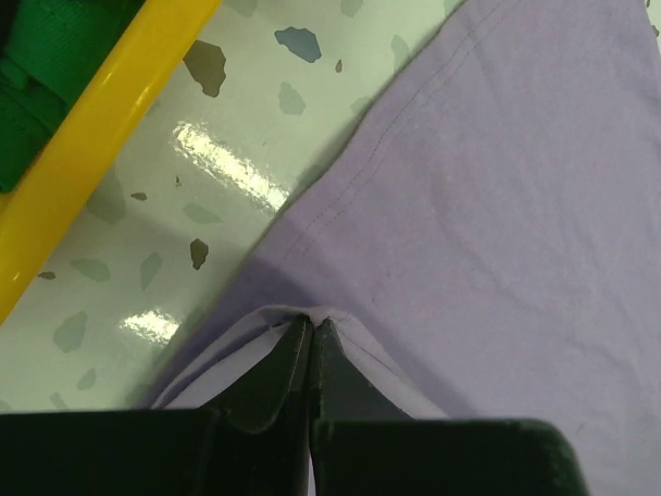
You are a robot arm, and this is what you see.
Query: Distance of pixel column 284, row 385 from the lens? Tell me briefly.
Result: It's roughly 8.6 centimetres from the lens.
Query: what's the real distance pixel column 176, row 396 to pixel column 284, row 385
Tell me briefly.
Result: I'd say 12.1 centimetres.
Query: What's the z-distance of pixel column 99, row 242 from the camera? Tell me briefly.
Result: Maybe 15.5 centimetres.
